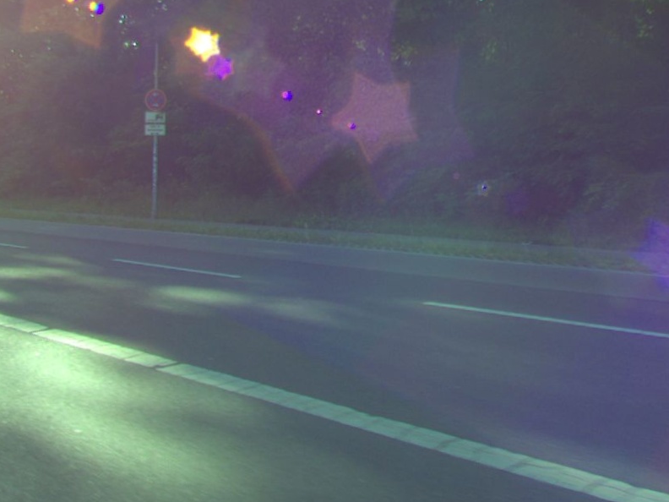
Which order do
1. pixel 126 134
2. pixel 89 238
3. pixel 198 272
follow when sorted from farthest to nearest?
1. pixel 126 134
2. pixel 89 238
3. pixel 198 272

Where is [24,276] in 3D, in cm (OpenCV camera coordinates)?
(-406, 30, 1174)

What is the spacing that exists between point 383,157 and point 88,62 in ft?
63.8

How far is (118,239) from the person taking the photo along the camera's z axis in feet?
55.0

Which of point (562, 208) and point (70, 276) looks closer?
point (70, 276)

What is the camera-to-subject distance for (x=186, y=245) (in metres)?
15.1

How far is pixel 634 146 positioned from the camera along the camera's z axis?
1615 centimetres

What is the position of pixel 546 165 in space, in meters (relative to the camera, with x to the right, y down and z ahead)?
(4.63, -1.79, 17.95)

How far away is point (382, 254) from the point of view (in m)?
12.8

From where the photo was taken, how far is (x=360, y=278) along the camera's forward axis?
10524 mm

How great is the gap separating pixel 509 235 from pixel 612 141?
278 cm

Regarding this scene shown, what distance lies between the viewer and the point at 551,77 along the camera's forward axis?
21307 millimetres

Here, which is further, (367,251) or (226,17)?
(226,17)

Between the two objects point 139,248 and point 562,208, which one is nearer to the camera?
point 139,248

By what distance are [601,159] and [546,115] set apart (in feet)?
9.08

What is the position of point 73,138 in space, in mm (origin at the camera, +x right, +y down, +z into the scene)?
(-9748, -4186, 32518)

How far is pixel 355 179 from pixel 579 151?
23.9 feet

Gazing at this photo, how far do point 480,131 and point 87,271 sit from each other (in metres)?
11.8

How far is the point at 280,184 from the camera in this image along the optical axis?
2652cm

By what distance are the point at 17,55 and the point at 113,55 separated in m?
11.2

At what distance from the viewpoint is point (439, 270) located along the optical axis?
432 inches

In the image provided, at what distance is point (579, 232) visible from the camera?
1573 cm

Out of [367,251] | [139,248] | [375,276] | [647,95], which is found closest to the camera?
[375,276]
